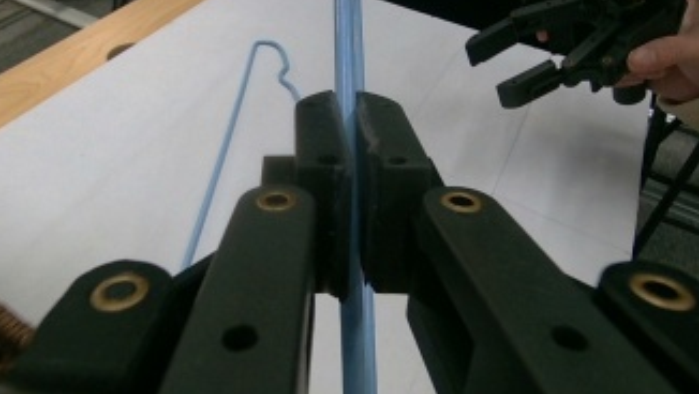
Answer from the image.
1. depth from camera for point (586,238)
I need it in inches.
Roughly 14.7 inches from the viewpoint.
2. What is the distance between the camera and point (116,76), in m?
Roughly 0.435 meters.
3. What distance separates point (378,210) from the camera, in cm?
The depth is 8.8 centimeters.
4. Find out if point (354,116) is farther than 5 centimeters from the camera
yep
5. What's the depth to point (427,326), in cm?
Estimated at 8.4 centimeters.
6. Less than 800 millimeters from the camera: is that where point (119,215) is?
yep
